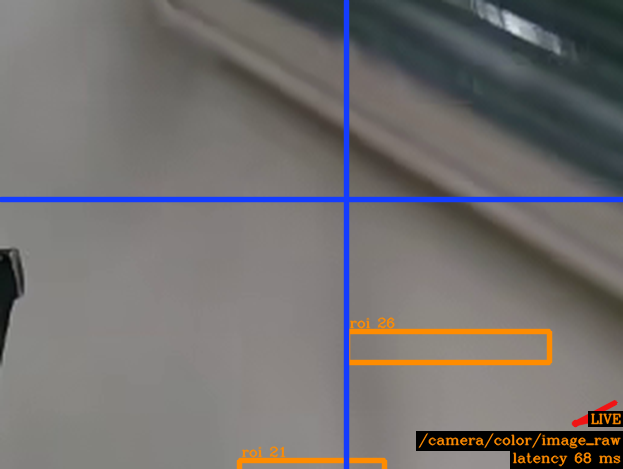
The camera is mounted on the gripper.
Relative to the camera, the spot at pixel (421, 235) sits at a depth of 29 cm.
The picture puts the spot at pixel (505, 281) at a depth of 27 cm.
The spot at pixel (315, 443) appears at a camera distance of 24 cm.
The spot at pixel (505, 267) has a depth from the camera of 27 cm.
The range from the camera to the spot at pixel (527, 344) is 25 cm.
